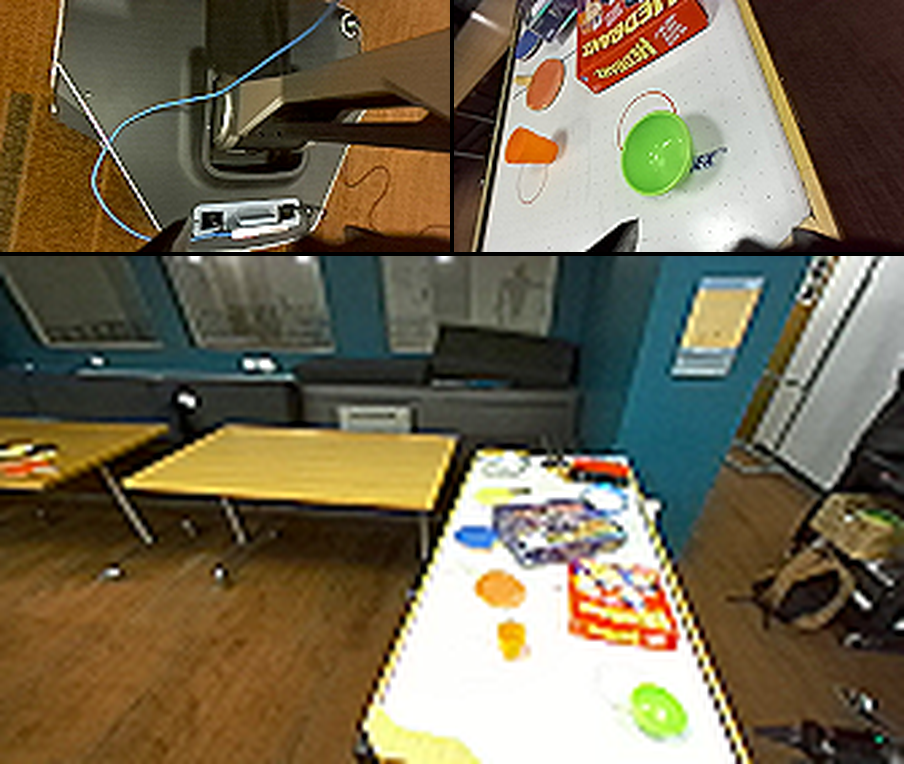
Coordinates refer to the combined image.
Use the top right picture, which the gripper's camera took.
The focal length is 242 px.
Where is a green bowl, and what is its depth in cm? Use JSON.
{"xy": [656, 154], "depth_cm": 34.6}
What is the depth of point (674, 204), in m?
0.312
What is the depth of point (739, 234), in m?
0.252
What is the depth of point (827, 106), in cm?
92.8
